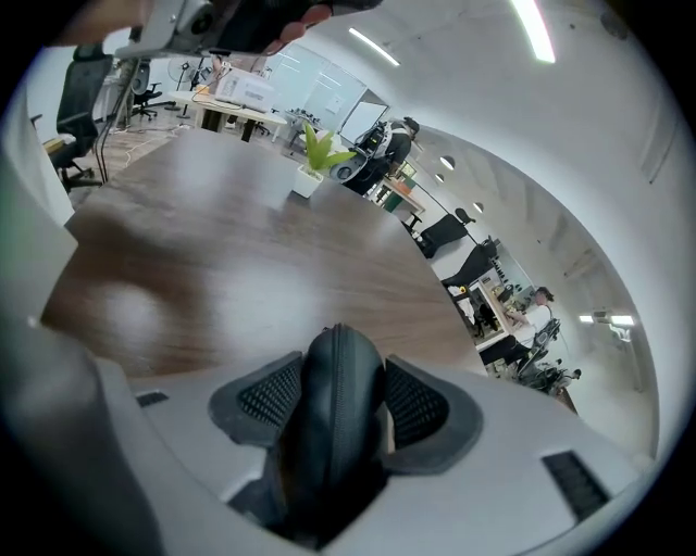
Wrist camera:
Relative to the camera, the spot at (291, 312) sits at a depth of 0.160 metres.
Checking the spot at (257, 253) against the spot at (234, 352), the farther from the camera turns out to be the spot at (257, 253).
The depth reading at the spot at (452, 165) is 3.760 metres.
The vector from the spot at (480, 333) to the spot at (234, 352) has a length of 4.271 metres.
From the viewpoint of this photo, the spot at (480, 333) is 2.841 metres away.
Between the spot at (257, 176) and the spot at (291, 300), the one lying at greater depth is the spot at (257, 176).
